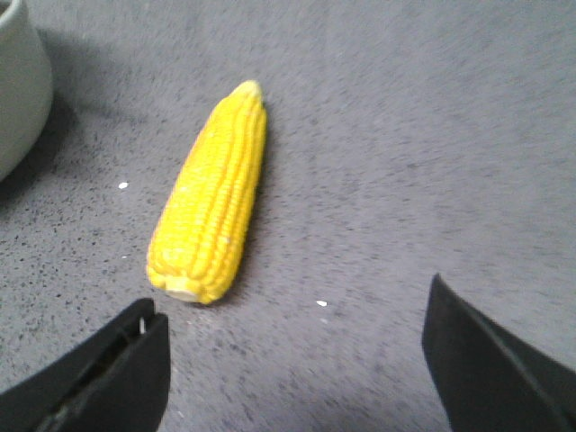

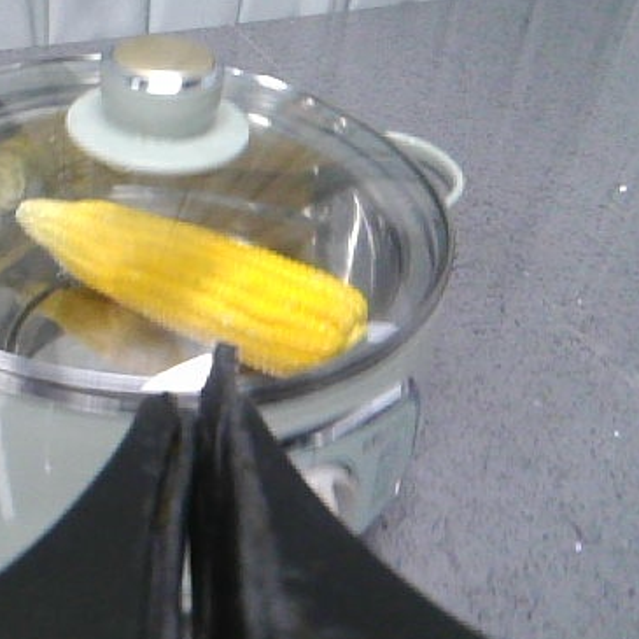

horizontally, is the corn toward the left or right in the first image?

Left

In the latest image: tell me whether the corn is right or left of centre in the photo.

Left

